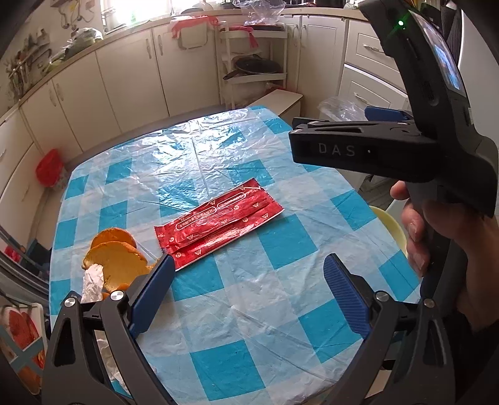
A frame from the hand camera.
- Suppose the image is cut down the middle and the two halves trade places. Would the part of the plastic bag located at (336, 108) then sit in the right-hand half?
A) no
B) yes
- A
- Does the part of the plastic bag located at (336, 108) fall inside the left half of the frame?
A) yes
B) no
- B
